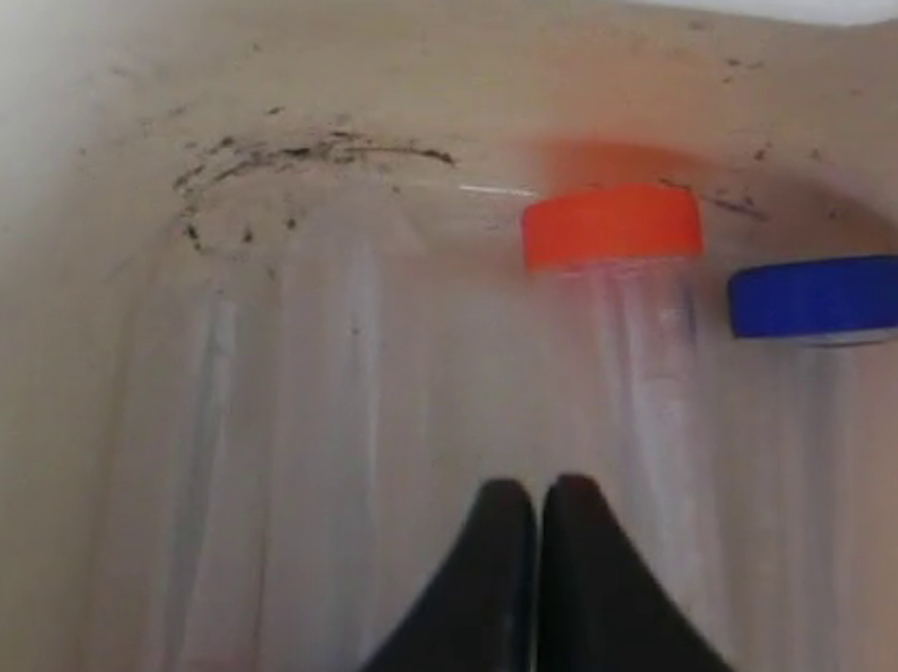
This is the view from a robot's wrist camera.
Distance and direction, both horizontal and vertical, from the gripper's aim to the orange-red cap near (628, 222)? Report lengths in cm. Right 1.6 cm, then up 1.4 cm
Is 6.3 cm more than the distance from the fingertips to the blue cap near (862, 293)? No
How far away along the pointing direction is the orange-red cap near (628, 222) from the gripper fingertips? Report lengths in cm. 8.3 cm
